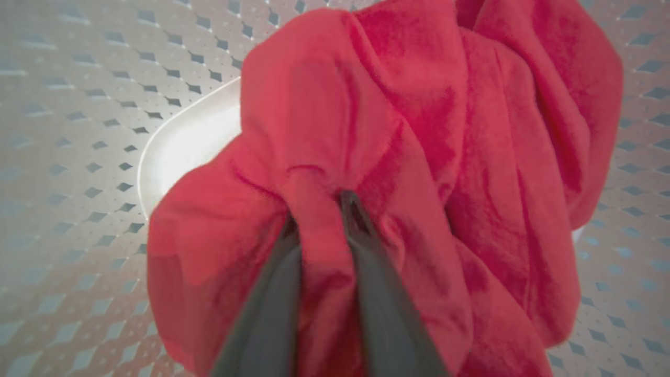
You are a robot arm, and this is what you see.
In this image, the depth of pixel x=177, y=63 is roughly 105 mm.
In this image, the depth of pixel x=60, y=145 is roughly 93 mm.
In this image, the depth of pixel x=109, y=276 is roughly 119 mm.
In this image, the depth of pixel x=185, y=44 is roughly 98 mm.
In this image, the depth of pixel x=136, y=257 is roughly 134 mm.
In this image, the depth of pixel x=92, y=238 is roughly 115 mm.
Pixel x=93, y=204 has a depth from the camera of 115 mm.
